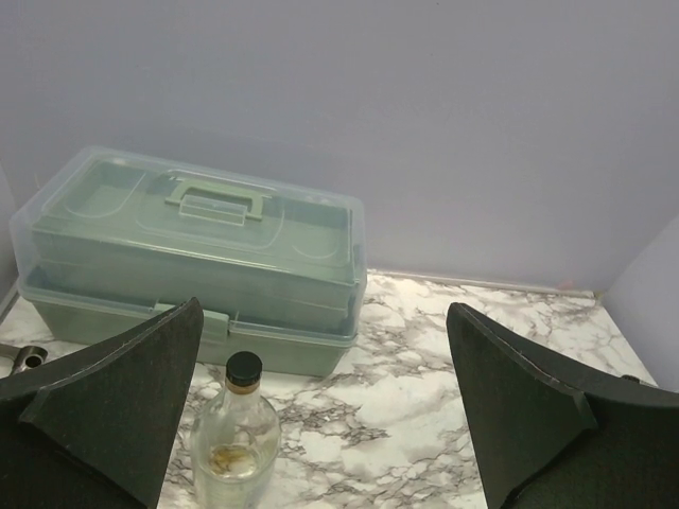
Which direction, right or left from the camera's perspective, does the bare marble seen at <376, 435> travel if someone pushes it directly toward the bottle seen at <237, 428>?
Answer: Left.
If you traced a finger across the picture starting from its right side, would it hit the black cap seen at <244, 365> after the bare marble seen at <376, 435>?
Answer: Yes.
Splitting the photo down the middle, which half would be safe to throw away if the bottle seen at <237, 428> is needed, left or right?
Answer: Right.
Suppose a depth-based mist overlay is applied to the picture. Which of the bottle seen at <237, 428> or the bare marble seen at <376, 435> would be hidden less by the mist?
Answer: The bottle.
